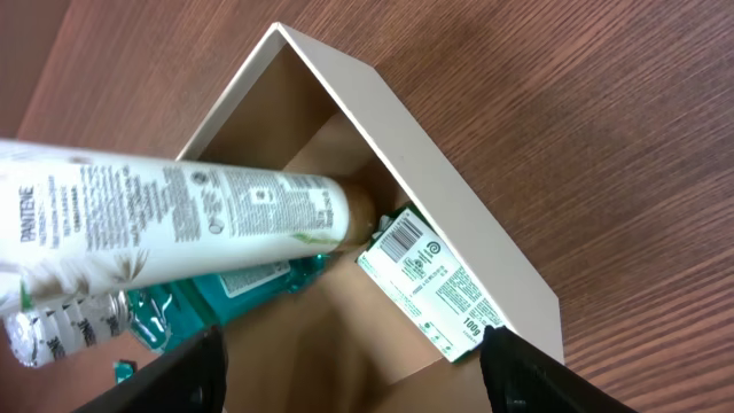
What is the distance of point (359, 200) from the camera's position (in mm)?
233

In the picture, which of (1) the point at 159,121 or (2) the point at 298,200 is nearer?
(2) the point at 298,200

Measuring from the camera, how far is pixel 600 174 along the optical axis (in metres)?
0.200

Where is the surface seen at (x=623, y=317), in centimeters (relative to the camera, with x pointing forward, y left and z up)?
(20.4, -14.4, -6.2)

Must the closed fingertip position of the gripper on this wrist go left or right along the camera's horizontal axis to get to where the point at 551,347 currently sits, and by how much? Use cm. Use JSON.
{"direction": "right", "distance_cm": 7.6}

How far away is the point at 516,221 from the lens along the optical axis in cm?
22.2

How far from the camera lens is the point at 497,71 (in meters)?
0.215

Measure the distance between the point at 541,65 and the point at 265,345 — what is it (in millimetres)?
260

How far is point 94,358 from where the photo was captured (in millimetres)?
466

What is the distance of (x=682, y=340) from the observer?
19.4cm

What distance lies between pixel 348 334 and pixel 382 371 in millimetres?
37

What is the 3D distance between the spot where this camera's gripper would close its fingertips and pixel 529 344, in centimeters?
3.9

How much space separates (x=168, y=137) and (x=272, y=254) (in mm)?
242

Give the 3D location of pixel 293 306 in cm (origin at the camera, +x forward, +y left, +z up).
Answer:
(30.5, 5.7, -8.3)

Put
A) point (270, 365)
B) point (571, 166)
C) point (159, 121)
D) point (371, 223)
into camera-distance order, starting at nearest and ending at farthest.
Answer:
1. point (571, 166)
2. point (371, 223)
3. point (270, 365)
4. point (159, 121)

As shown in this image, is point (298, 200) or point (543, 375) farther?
point (298, 200)

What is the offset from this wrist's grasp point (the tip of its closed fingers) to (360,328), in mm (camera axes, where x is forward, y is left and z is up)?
(185, 2, -58)

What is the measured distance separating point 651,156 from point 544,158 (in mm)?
50

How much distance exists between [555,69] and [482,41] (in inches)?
1.73

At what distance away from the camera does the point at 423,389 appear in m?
0.229

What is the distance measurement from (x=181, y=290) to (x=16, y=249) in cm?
8.7

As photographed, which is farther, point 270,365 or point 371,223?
point 270,365

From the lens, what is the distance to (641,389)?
20.5cm

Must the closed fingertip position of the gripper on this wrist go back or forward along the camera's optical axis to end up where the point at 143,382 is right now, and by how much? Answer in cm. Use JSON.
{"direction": "back", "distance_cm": 3.3}

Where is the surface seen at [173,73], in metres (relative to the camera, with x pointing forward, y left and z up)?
(0.334, 0.171, 0.119)

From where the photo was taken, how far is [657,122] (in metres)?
0.186

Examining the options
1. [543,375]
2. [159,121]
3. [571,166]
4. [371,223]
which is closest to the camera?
[543,375]
